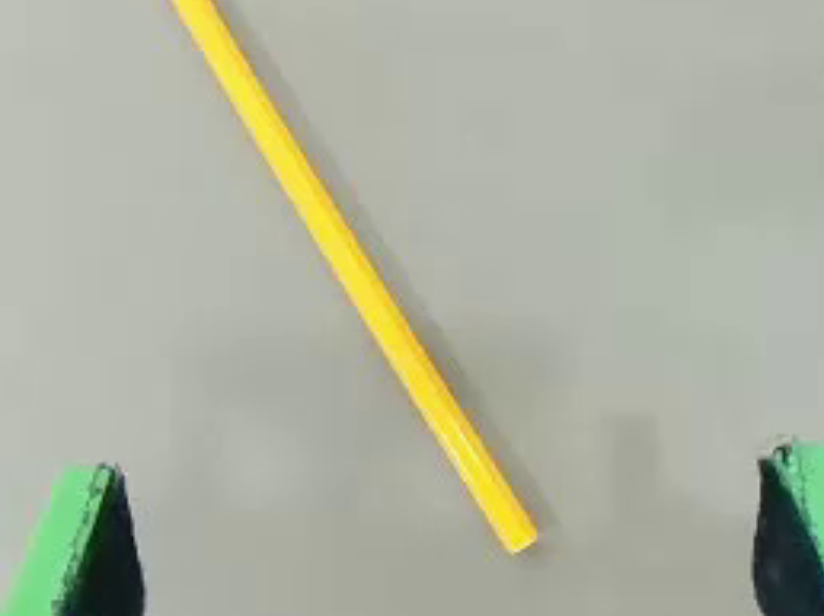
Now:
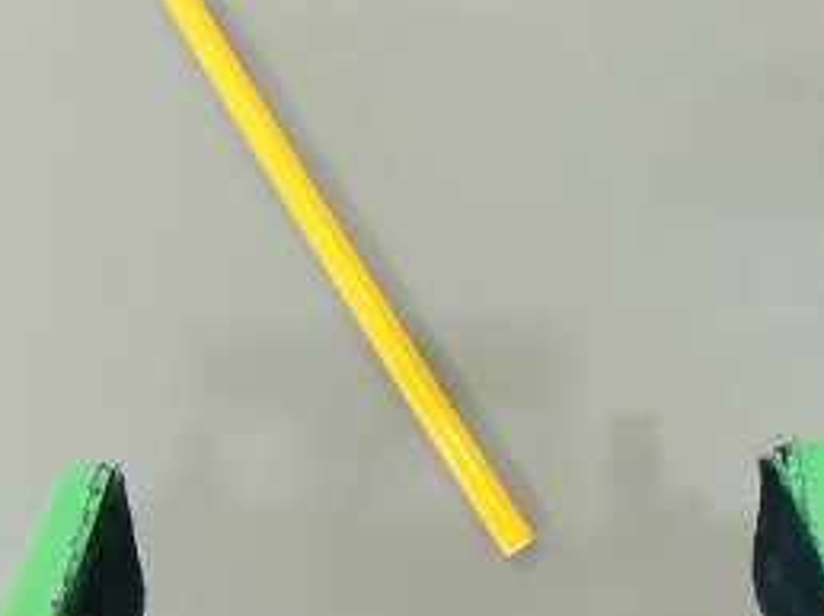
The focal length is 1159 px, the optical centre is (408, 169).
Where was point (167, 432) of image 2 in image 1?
[169, 431]
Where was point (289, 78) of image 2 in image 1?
[293, 77]
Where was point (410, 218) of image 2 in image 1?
[414, 218]
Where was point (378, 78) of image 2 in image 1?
[382, 77]
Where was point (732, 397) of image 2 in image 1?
[735, 398]
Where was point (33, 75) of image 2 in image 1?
[36, 73]
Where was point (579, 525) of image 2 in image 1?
[582, 525]
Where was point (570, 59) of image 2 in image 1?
[574, 59]
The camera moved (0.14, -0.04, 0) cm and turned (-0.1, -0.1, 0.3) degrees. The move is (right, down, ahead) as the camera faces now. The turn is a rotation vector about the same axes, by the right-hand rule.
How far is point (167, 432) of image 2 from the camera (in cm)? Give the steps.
In image 1: (169, 431)
Lens distortion: small
Corrected for the turn = (169, 431) rotated by (0.1, 0.1, -0.3) degrees = (173, 430)
Shift in x = 173 − 167 = 6 px, too small to triangulate
Depth by eye ≈ 25.5 cm
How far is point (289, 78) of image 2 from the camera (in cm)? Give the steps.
In image 1: (293, 77)
Lens distortion: small
Corrected for the turn = (293, 77) rotated by (0.1, 0.1, -0.3) degrees = (295, 76)
Shift in x = 295 − 289 = 6 px, too small to triangulate
Depth by eye ≈ 25.9 cm
